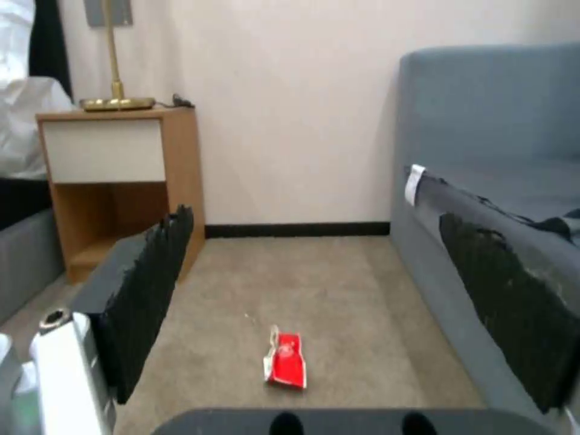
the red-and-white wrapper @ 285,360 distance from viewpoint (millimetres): 671
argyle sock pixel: Not in the image
